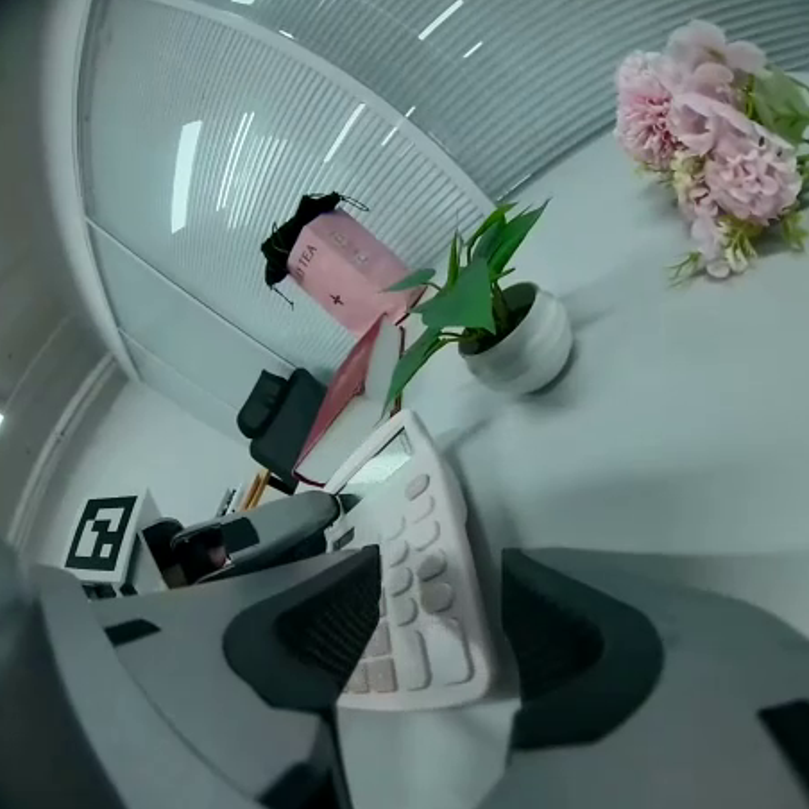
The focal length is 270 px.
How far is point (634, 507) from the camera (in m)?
0.085
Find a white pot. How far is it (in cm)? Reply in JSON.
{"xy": [530, 355], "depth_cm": 12.4}
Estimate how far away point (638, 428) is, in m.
0.098
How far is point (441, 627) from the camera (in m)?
0.090
